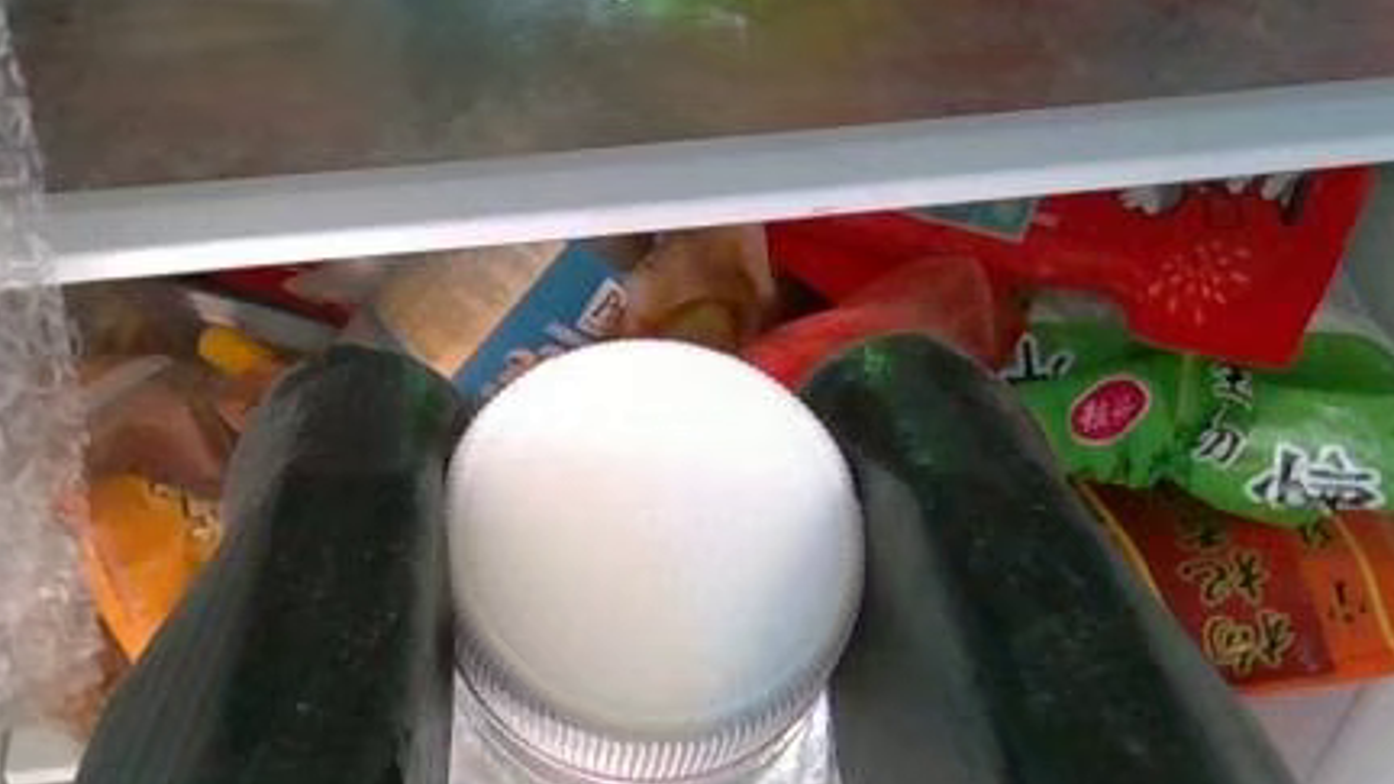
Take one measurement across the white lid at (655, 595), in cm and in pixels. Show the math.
Actual span ≈ 2.6 cm
Opposite edges: (655, 343), (655, 740)
Span in the image = 740 - 343 = 397 px
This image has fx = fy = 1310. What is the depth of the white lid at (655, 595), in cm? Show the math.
Distance = focal length * actual span / span in the image = 1310 * 2.6 / 397 = 8.6 cm
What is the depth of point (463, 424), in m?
0.094
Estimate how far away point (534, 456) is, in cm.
8.6
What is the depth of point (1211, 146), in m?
0.370
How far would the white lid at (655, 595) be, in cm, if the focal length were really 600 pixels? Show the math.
Distance = focal length * actual span / span in the image = 600 * 2.6 / 397 = 3.9 cm
